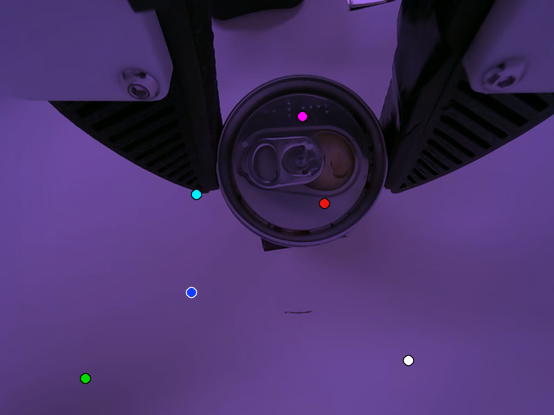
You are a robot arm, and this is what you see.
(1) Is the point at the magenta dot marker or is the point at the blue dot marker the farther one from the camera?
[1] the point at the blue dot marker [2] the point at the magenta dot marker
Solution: 1
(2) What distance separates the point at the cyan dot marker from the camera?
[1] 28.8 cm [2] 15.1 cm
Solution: 1
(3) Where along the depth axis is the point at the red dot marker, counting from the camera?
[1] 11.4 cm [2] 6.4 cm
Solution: 1
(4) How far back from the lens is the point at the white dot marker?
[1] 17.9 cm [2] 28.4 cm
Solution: 2
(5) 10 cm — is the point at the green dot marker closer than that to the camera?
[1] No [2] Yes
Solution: 1
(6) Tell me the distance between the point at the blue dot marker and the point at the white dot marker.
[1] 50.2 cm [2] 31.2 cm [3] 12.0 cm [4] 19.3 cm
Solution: 4
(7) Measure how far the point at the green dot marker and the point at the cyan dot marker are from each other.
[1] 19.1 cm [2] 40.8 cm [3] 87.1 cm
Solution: 1
